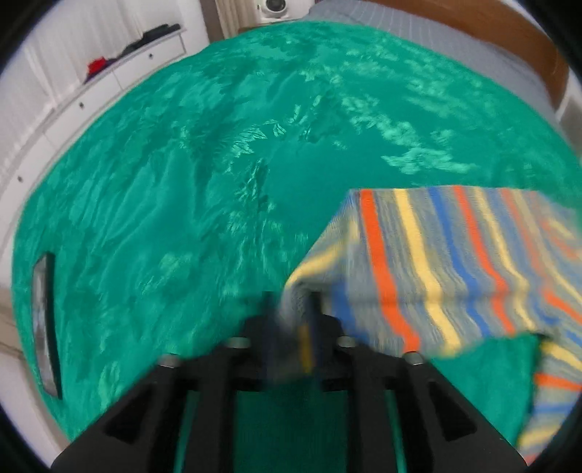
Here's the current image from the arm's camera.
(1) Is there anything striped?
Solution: Yes, there is a cloth with colored stripes.
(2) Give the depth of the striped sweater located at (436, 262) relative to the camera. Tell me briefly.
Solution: Close to 0.112 m.
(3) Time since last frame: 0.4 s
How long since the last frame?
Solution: It has been 0.4 s since the last frame.
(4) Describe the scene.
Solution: A cloth with blue, orange and yellow stripes lies on a shiny green fabric surface. A dark gripper reaches in from the bottom, by one end of the cloth. A slim black object rests near the left edge, and white furniture is partly visible at the upper left.
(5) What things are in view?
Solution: Striped cloth, green fabric, dark gripper, black phone-like object
